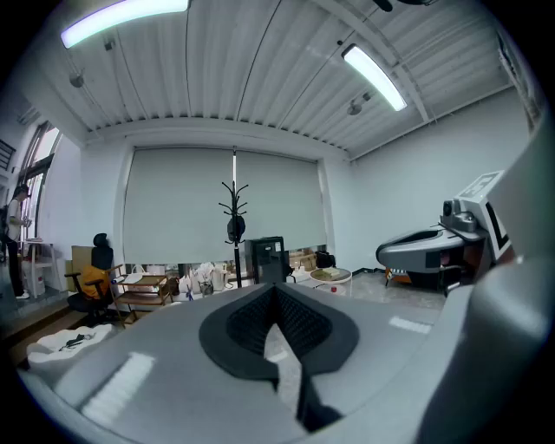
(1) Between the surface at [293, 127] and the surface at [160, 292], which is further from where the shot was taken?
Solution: The surface at [293, 127] is the farther one.
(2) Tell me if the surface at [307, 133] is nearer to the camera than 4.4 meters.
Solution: yes
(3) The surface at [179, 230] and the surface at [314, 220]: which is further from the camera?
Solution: The surface at [314, 220], by depth.
